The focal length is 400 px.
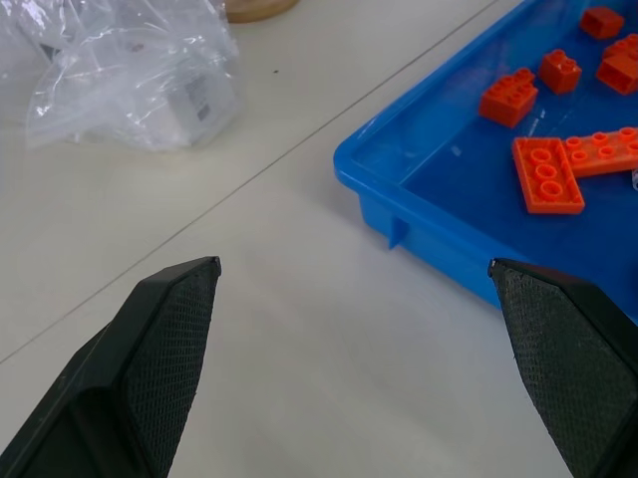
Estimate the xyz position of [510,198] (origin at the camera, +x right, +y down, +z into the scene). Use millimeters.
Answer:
(121, -27, 243)

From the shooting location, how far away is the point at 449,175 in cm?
26.0

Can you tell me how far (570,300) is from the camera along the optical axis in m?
0.07

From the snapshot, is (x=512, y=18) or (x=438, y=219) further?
(x=512, y=18)

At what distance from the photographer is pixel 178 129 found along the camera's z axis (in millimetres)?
291

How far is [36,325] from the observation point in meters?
0.24

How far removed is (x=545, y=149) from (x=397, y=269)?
130 millimetres

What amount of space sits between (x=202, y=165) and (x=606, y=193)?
27.5 centimetres

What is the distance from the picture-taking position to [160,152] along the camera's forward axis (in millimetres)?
315

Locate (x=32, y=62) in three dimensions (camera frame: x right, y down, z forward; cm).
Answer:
(-21.2, -13.4, 28.8)

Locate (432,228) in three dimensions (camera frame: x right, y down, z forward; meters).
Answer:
(0.053, -0.006, 0.181)

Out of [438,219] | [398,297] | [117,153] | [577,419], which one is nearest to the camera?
[577,419]

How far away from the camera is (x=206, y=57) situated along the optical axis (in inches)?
10.38

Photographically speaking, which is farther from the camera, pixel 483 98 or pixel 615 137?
pixel 483 98

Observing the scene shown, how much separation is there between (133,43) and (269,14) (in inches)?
8.66

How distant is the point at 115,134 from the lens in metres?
0.26

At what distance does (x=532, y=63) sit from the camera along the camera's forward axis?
31.9cm

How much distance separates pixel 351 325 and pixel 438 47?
0.29 m

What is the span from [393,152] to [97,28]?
0.21m

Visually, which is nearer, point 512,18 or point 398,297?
point 398,297

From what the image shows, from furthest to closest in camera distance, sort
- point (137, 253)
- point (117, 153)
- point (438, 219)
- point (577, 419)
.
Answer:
point (117, 153), point (137, 253), point (438, 219), point (577, 419)

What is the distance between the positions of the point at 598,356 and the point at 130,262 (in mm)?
256

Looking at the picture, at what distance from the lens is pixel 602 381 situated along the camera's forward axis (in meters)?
0.06
